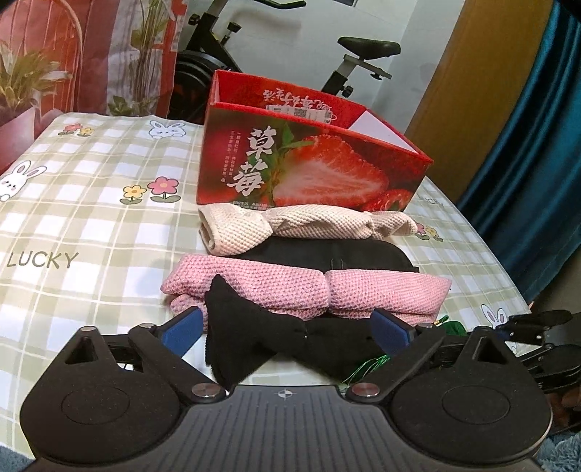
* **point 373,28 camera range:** 0.936 m
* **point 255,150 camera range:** 0.279 m
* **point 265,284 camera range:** 0.224 m
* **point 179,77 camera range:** 0.903 m
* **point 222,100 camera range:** 0.420 m
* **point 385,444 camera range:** 0.041 m
